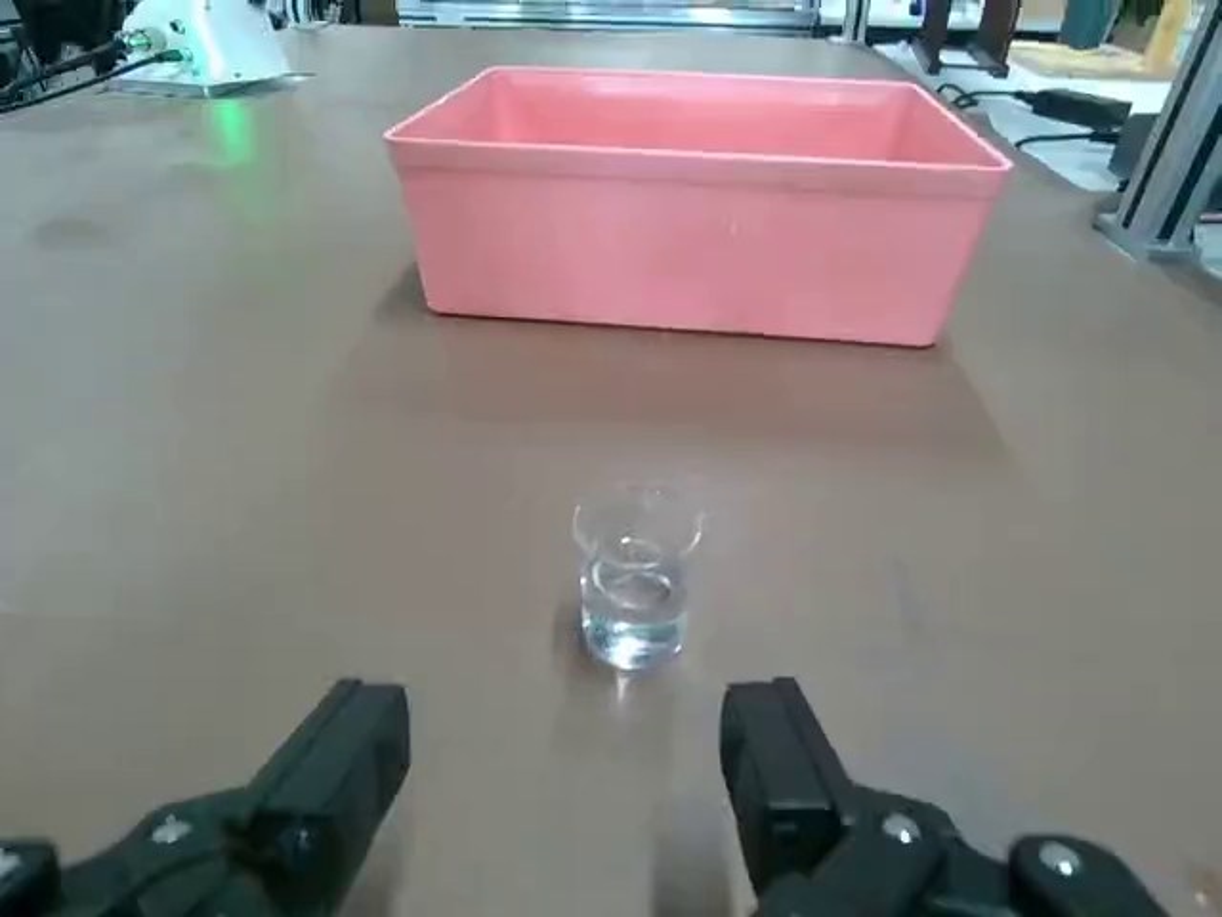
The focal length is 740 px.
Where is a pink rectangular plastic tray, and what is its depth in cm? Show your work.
Location: (757, 205)
Endpoints: (402, 179), (985, 219)
Size in pixels = sqrt((985 - 402)^2 + (219 - 179)^2) = 584 px
Actual size ≈ 29.9 cm
Distance from the camera = focal length * actual size / size in pixels = 740 * 29.9 / 584 = 37.9 cm
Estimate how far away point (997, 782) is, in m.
0.208
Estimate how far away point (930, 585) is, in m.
0.270
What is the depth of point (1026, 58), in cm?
128.8
